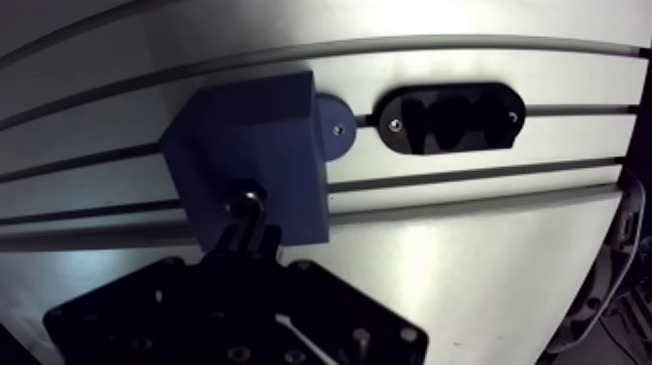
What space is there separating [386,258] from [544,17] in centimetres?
21.6

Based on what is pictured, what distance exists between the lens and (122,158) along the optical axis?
25.0 cm

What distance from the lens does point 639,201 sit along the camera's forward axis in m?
0.26

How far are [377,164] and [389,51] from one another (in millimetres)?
79

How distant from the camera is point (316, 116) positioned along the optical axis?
193 mm

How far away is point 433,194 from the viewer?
27.1 centimetres

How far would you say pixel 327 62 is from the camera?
21.3 cm

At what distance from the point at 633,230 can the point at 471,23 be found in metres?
0.27

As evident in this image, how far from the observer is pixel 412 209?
0.28 m

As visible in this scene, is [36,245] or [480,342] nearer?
[36,245]

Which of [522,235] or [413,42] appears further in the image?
[522,235]

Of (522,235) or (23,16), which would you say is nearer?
(23,16)

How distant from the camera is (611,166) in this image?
25.4cm

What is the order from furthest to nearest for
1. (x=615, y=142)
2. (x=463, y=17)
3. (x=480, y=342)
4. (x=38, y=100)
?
(x=480, y=342) → (x=615, y=142) → (x=38, y=100) → (x=463, y=17)

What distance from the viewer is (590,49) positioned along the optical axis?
20.4 cm

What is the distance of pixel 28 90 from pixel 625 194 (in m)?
0.52

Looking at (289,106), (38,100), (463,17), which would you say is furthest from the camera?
(38,100)

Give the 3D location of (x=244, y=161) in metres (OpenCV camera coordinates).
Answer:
(-0.037, -0.015, 0.172)

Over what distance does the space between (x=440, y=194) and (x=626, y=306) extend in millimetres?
2154

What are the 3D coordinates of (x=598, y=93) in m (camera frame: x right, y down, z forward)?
(0.208, -0.075, 0.217)

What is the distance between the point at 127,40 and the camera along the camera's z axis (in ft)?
0.65

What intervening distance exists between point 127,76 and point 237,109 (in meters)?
0.10

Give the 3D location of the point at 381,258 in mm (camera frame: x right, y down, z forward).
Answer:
(48, 53, 293)
